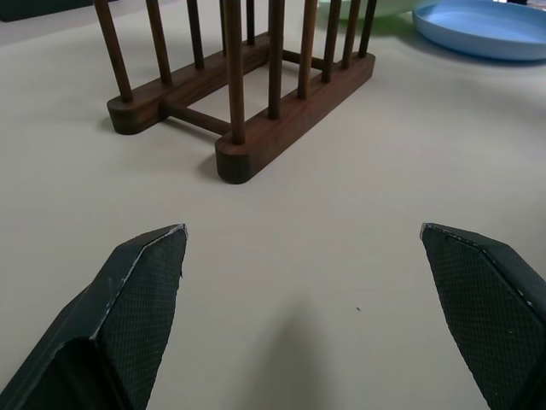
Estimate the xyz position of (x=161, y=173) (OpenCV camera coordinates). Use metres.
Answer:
(-0.069, -0.021, 0.209)

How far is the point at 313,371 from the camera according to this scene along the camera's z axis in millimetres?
122

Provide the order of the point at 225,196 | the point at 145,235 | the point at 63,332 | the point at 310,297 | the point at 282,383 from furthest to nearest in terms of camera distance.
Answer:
the point at 225,196 → the point at 310,297 → the point at 282,383 → the point at 145,235 → the point at 63,332

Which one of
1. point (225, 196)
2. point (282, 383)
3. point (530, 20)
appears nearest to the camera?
point (282, 383)

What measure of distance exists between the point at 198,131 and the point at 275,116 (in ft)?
0.201

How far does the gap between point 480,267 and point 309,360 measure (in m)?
0.075

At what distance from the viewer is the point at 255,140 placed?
21.4 cm

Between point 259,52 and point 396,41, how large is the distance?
18.7 cm

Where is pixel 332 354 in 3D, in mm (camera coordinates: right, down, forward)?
(23, 56, 128)

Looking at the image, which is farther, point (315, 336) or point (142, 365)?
point (315, 336)

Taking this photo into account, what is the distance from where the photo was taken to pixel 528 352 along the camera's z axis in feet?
0.198

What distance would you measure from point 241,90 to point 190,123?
73 millimetres

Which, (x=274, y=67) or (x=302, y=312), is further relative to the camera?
(x=274, y=67)

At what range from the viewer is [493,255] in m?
0.072

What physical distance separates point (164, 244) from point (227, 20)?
0.128 m

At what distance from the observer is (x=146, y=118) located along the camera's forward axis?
0.246m

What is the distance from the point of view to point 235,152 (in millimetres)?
202

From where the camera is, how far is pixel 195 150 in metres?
0.232

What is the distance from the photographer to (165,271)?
0.085m

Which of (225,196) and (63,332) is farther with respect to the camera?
(225,196)

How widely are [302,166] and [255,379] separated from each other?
138 mm

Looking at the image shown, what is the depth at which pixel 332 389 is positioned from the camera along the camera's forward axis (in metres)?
0.118

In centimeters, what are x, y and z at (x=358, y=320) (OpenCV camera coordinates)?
(3.5, 4.7, 13.8)
